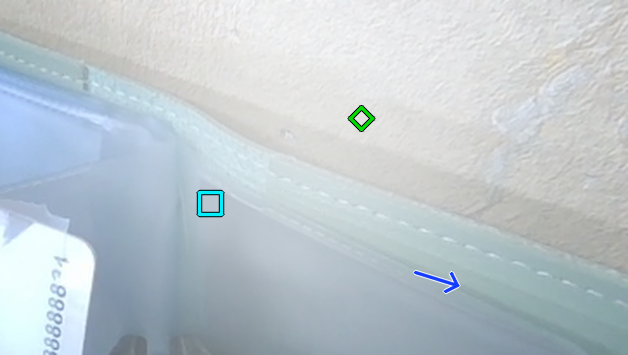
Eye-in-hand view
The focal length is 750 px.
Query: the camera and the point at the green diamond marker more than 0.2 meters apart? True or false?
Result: False.
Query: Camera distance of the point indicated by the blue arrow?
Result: Somewhere near 0.119 meters.
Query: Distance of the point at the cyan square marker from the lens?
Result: I'd estimate 0.134 meters.
